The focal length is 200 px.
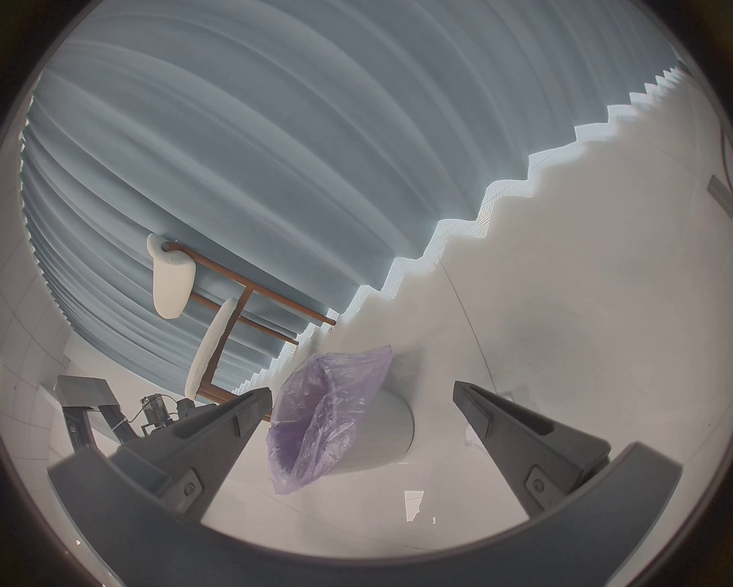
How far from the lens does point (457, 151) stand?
0.415 metres

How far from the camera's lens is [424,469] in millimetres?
316

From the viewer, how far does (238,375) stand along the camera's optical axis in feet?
4.036

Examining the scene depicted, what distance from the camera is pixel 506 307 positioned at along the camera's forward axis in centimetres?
36.7

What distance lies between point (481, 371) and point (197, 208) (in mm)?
872

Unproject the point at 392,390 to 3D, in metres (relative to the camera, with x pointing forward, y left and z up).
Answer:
(0.485, -0.071, -0.250)

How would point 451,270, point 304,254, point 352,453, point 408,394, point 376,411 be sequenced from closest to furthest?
point 352,453
point 376,411
point 408,394
point 451,270
point 304,254

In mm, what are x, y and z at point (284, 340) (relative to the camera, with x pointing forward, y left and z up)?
(1011, 434, -248)

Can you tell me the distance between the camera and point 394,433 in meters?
0.338

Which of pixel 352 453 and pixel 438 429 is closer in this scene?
pixel 352 453

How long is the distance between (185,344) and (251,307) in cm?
66.7

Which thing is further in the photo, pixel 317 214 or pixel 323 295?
pixel 323 295

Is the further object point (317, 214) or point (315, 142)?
point (317, 214)

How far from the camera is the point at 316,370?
1.113ft

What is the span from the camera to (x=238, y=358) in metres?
1.016

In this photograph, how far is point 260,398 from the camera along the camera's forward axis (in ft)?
0.272

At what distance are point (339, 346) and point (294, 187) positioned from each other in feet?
1.893

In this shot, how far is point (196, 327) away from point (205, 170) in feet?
2.835

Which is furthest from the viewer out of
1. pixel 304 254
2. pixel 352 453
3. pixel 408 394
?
pixel 304 254

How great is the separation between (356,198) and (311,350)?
72.1 centimetres

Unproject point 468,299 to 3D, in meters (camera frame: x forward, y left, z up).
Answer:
(0.449, -0.252, -0.012)

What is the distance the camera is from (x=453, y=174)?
0.414 metres

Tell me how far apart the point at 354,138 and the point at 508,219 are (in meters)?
0.456
